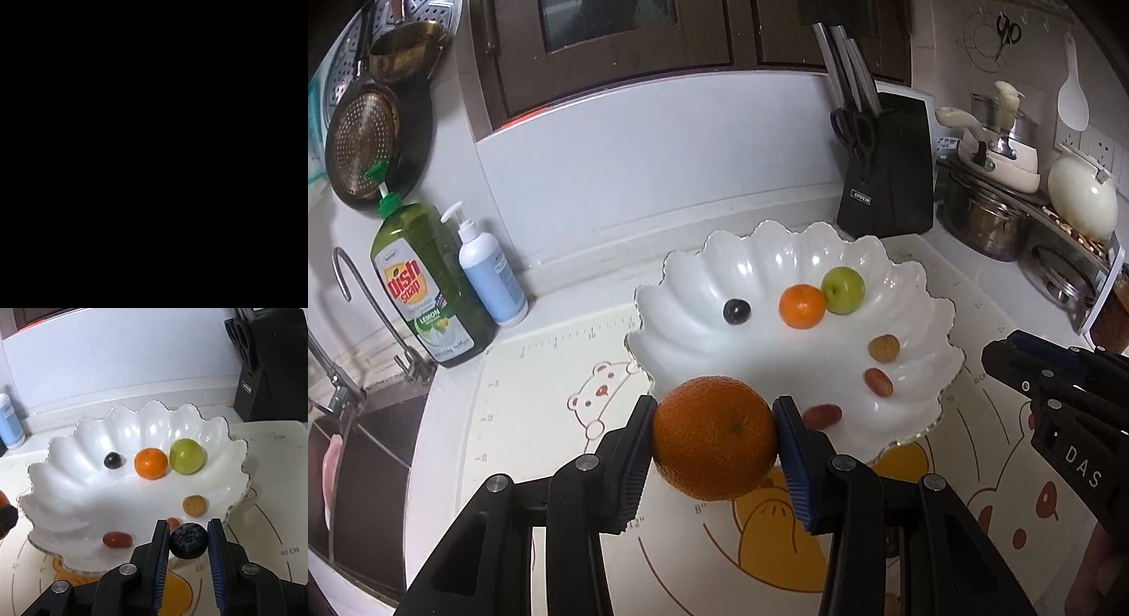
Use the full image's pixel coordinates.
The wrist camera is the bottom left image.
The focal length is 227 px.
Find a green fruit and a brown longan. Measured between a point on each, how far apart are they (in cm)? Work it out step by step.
Green fruit: at (187, 456), depth ≈ 29.3 cm
Brown longan: at (195, 505), depth ≈ 25.2 cm
Gap across the image ≈ 5.7 cm
Depth gap = 29.3 − 25.2 = 4.1 cm
Straight-line distance = √(gap across the image² + depth gap²) = √(5.7² + 4.1²) = 7.0 cm
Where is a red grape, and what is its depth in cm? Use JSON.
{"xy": [117, 539], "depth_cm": 22.7}
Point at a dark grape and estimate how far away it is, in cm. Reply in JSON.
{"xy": [113, 460], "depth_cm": 32.4}
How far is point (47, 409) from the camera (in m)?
0.444
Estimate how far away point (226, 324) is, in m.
0.344
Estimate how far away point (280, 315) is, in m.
0.277
